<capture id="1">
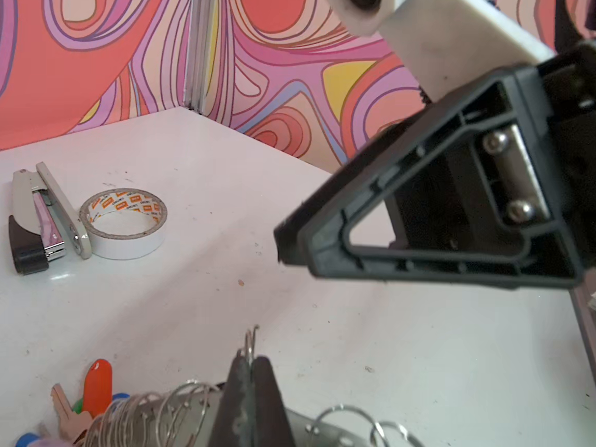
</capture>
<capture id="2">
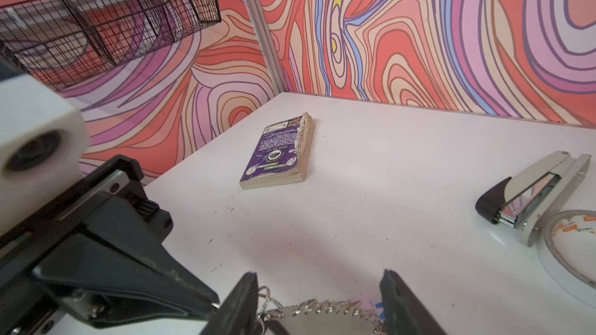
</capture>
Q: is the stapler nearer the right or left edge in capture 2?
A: right
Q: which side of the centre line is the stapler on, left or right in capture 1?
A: left
